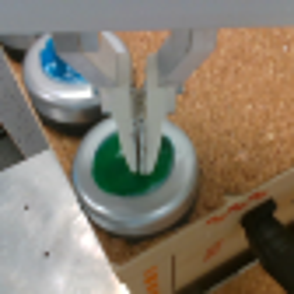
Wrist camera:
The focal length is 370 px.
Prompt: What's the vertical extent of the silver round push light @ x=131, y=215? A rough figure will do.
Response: Around 40 millimeters

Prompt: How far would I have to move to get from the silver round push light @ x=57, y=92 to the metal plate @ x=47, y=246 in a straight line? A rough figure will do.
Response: Around 497 millimeters

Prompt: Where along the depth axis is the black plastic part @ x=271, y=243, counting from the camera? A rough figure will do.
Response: Around 264 millimeters

